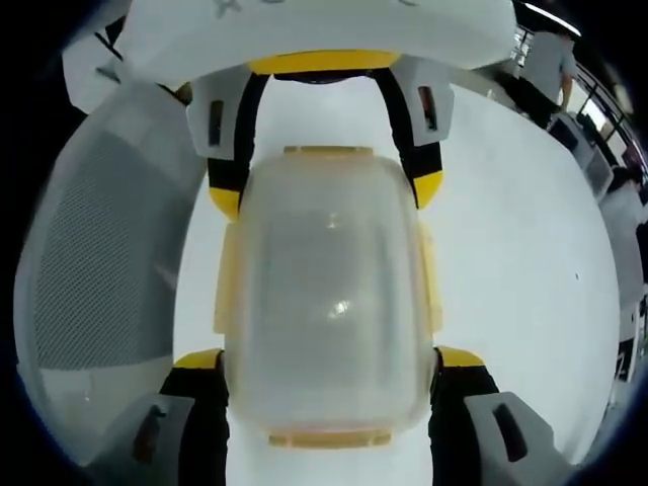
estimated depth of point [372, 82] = 12.1 inches
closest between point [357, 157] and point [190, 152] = point [357, 157]
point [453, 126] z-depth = 10.5 inches
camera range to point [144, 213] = 6.7 inches
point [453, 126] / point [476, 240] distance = 8.4 inches
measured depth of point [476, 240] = 7.6 inches
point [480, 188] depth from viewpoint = 8.7 inches
